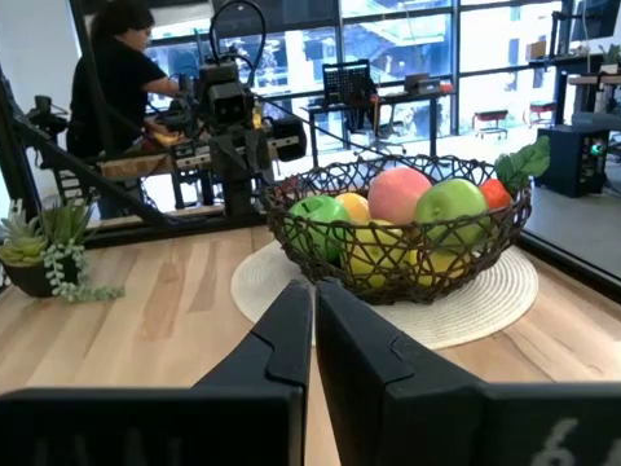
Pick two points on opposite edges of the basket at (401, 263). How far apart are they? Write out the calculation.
True size ≈ 26.4 cm
Edge pixels: (271, 229), (520, 229)
Size in the image = 520 − 271 = 249 px
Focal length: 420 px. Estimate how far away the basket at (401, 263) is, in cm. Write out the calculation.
Distance from the camera = focal length × true size ÷ size in the image = 420 × 26.4 ÷ 249 = 44.5 cm
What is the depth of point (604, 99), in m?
3.08
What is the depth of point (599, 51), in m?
3.12
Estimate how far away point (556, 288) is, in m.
0.45
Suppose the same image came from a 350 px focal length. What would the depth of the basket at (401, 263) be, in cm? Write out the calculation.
Distance from the camera = focal length × true size ÷ size in the image = 350 × 26.4 ÷ 249 = 37.1 cm
